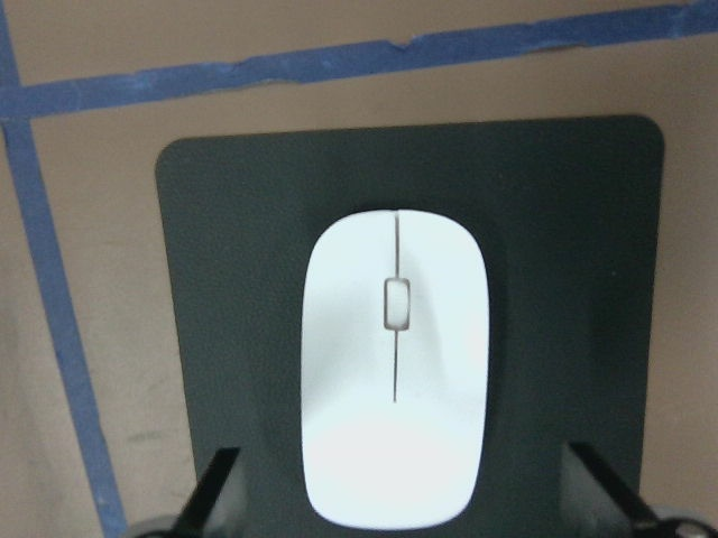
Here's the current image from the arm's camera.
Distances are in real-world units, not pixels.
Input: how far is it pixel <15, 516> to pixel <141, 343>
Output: 3.5 in
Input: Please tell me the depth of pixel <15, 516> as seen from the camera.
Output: 7.8 in
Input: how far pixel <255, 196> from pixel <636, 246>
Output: 5.2 in
